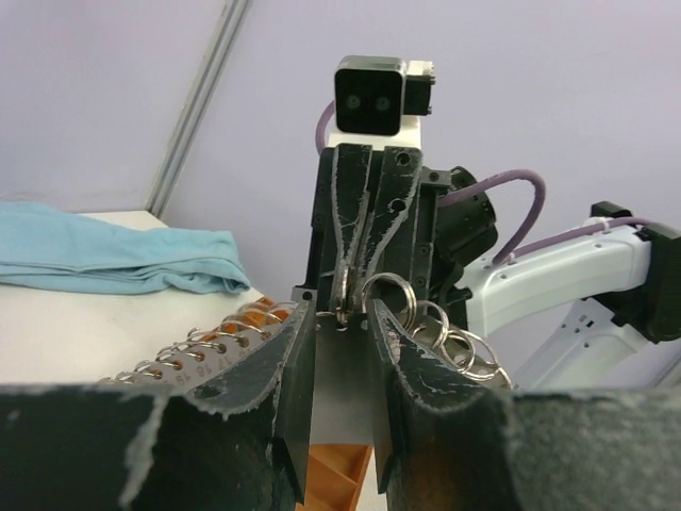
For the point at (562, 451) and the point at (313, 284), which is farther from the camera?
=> point at (313, 284)
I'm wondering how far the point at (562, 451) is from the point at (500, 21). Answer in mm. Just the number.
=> 817
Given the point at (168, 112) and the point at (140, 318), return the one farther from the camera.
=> point at (168, 112)
